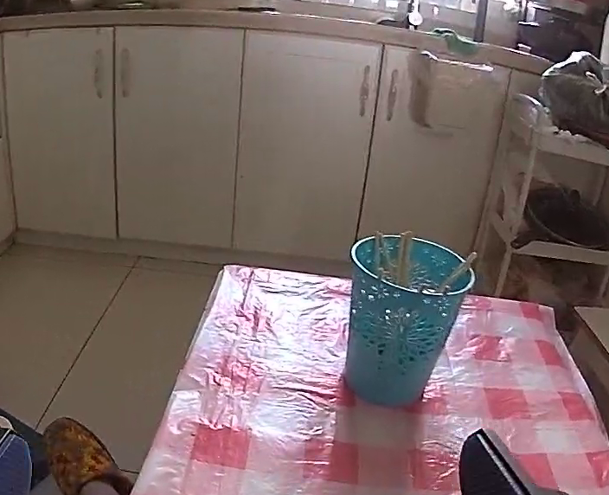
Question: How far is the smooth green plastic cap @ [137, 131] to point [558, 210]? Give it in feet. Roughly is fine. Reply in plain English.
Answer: I'd need a view that shows the smooth green plastic cap, and this one doesn't.

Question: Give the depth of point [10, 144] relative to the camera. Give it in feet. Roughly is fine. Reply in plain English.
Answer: Close to 5 feet.

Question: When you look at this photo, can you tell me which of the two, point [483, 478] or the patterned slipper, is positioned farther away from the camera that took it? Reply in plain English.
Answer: My answer is the patterned slipper.

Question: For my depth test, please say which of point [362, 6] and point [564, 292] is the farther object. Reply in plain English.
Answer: Point [362, 6], by depth.

